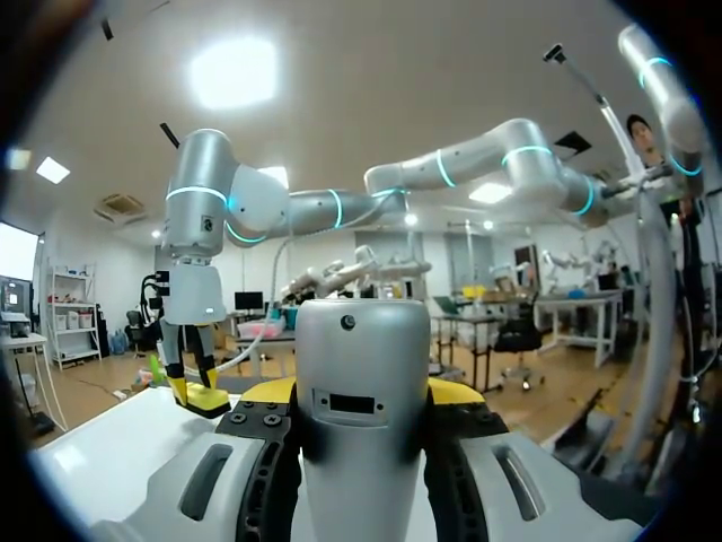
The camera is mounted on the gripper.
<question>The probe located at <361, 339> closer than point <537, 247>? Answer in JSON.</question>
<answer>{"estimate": true}</answer>
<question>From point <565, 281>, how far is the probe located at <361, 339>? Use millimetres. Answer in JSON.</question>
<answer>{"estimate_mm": 4191}</answer>
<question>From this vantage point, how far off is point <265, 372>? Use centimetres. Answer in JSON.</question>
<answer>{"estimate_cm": 279.0}</answer>
